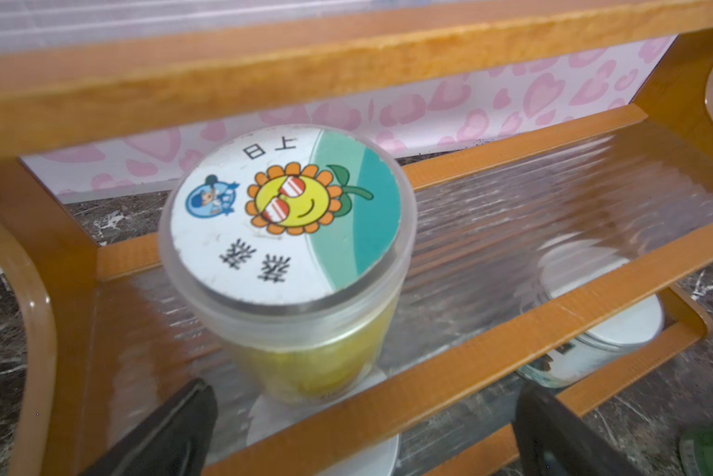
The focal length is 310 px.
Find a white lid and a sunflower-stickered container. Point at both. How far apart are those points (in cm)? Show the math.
White lid: pixel (575, 262), depth ≈ 19.8 cm
Sunflower-stickered container: pixel (286, 231), depth ≈ 9.5 cm
Gap in the image plane ≈ 15.9 cm
Depth gap = 19.8 - 9.5 = 10.3 cm
Straight-line distance = √(gap in the image plane² + depth gap²) = √(15.9² + 10.3²) = 18.9 cm
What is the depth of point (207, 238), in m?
0.092
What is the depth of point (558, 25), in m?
0.070
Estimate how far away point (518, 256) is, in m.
0.199
